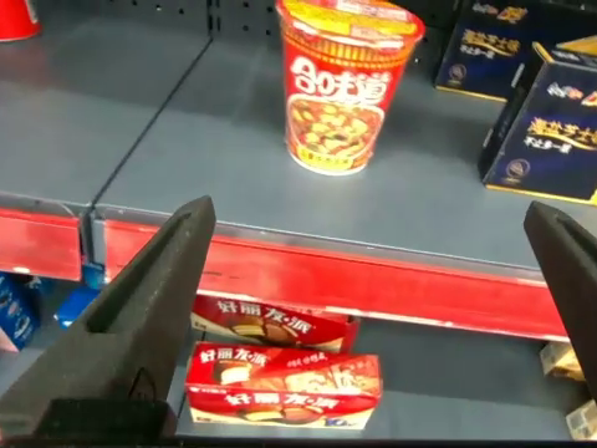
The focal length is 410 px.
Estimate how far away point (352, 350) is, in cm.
70.1
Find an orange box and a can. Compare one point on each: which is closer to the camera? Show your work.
Orange box: pixel (273, 386), depth ≈ 52.4 cm
Can: pixel (350, 37), depth ≈ 23.4 cm
Depths: 23.4 < 52.4
Closer to the camera: can
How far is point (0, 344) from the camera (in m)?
0.592
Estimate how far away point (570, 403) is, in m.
0.721
